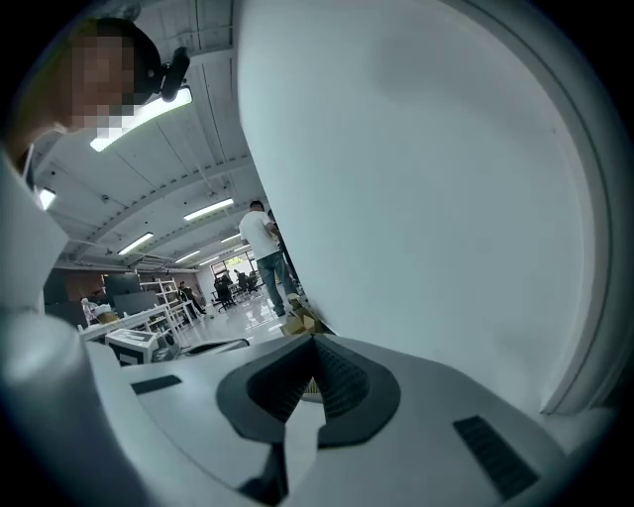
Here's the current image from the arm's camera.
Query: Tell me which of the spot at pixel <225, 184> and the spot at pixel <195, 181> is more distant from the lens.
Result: the spot at pixel <225, 184>
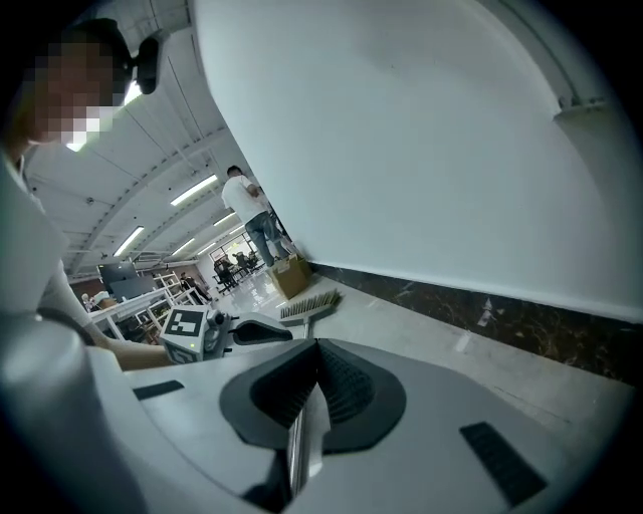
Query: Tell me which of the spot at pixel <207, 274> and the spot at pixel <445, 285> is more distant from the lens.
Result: the spot at pixel <207, 274>
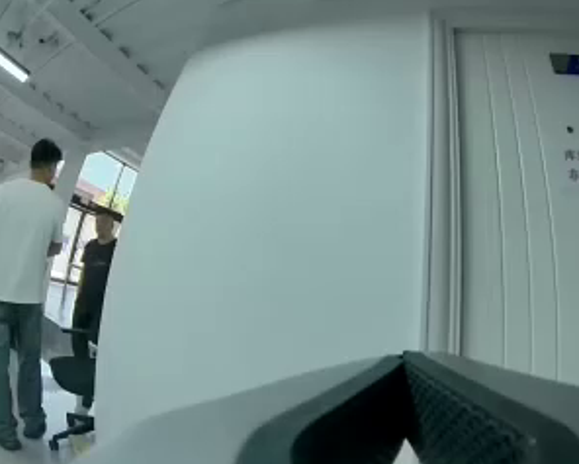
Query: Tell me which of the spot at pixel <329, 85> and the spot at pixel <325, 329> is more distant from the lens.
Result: the spot at pixel <329, 85>
